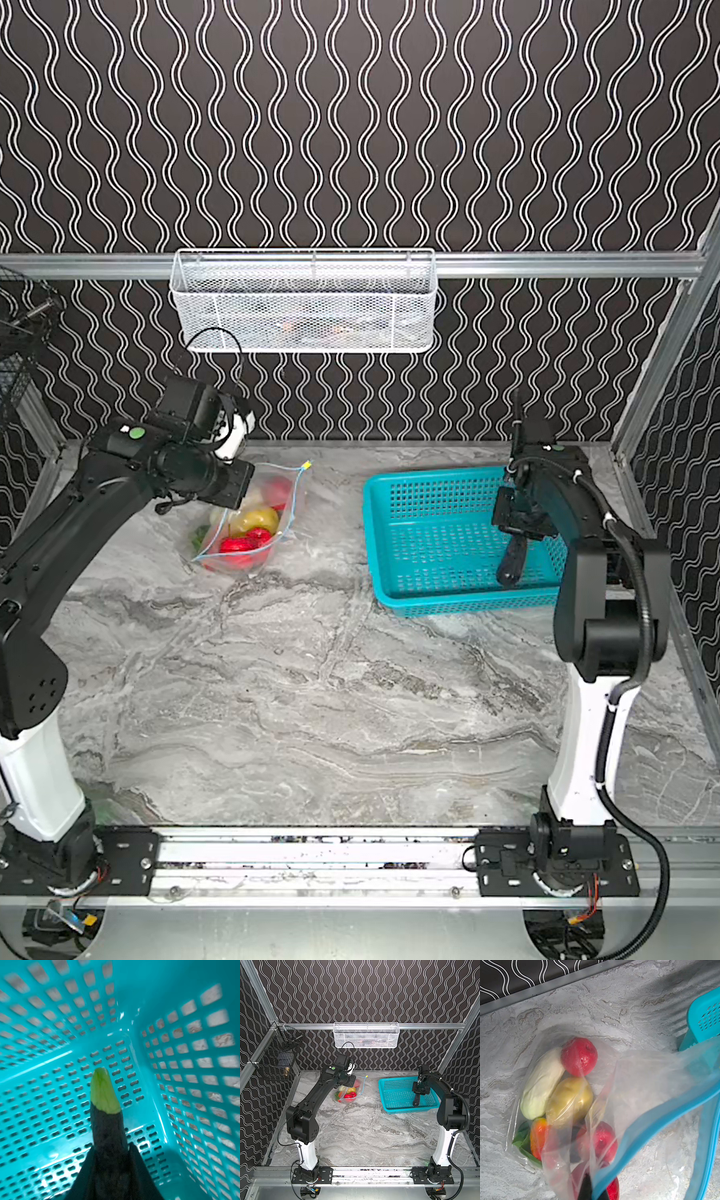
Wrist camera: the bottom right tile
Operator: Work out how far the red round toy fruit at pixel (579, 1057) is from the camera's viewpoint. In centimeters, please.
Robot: 26.4 centimeters
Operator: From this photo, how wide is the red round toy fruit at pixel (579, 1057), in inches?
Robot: 2.4 inches
